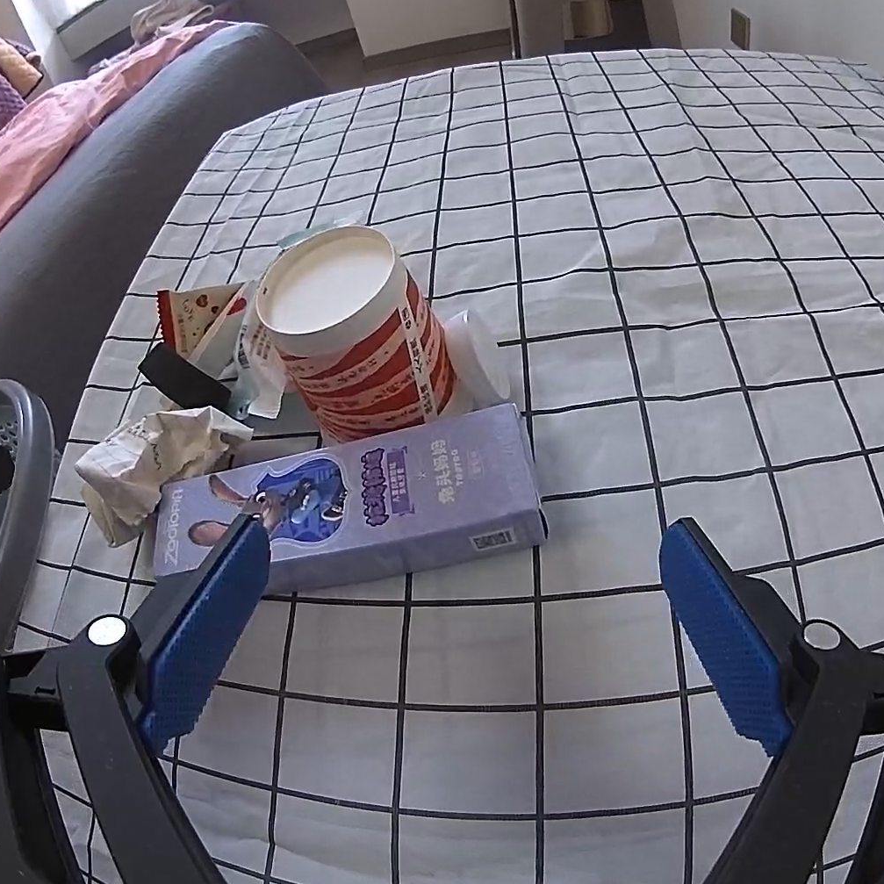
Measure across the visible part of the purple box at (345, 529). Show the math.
Physical span ≈ 5.0 cm
Edge pixels: (327, 447), (357, 581)
Span in the image = √((357 - 327)² + (581 - 447)²) = 137 px
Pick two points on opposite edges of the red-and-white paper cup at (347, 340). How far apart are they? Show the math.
Physical span ≈ 5.4 cm
Edge pixels: (288, 375), (423, 297)
Span in the image = √((423 - 288)² + (375 - 297)²) = 156 px
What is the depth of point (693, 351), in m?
0.22
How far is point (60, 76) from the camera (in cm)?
166.8
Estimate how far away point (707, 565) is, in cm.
8.8
